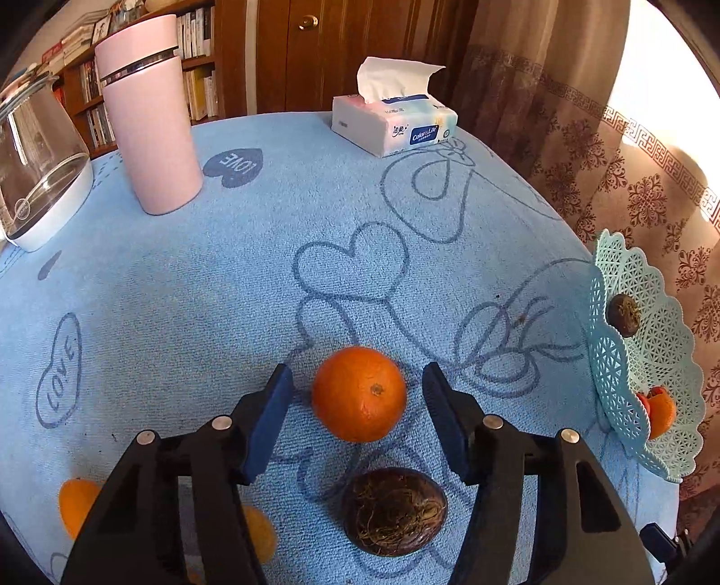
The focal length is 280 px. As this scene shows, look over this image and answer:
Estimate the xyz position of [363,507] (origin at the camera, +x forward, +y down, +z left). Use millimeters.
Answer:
(81, 78, -2)

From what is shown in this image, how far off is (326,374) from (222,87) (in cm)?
103.0

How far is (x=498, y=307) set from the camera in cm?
16.3

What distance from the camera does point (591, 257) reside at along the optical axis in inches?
8.56

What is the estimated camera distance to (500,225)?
0.698ft

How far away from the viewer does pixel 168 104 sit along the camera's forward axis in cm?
12.3

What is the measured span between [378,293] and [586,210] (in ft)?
2.071

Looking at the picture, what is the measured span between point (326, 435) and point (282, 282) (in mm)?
86

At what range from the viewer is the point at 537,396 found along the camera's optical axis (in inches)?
5.13

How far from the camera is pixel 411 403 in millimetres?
124

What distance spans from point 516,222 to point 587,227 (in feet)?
1.491

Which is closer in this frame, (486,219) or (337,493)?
(337,493)

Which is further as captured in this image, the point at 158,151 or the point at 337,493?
the point at 158,151

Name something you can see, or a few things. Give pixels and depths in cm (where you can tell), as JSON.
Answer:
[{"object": "basket", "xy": [617, 360]}, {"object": "dark brown wrinkled fruit", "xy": [394, 511], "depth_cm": 7.7}, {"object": "tissue box", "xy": [396, 122], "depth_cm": 22.8}, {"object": "glass kettle", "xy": [36, 171]}, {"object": "orange", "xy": [359, 394], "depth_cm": 9.3}, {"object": "pink flask", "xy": [149, 117]}]

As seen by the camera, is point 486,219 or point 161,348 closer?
point 161,348

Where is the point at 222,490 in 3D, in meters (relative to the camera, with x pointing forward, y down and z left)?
(0.047, 0.045, 0.032)

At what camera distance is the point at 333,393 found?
9.4 centimetres

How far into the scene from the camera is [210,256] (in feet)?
0.521
